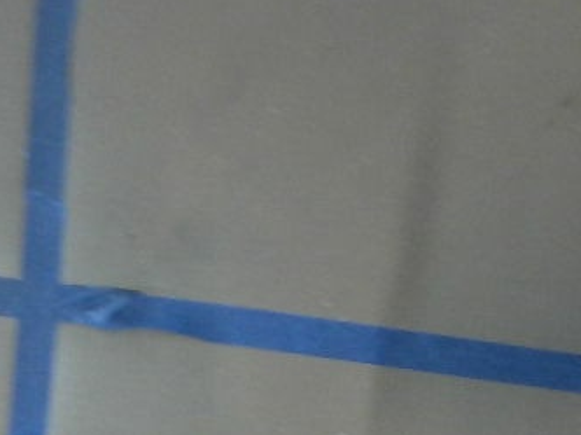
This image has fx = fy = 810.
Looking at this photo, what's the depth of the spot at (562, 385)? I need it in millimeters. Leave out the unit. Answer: 206
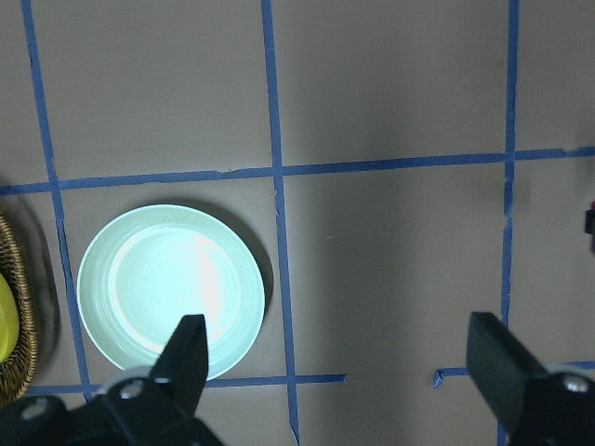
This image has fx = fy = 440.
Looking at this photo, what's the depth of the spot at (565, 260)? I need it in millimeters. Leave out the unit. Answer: 458
